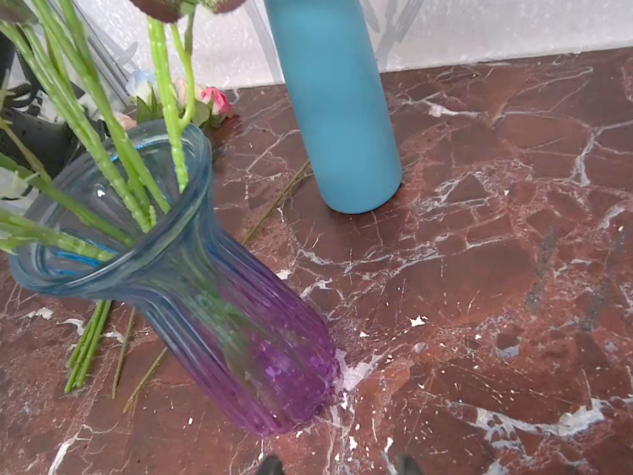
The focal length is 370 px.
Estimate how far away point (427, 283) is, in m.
0.355
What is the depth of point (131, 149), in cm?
19.3
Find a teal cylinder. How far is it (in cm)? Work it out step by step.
Location: (334, 87)
Opposite edges: (290, 95), (379, 71)
Size in the image = √((379 − 290)² + (95 − 71)²) = 92 px
Real size ≈ 8.3 cm
Depth = focal length × real size ÷ size in the image = 370 × 8.3 ÷ 92 = 33.4 cm
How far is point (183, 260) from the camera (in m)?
0.168
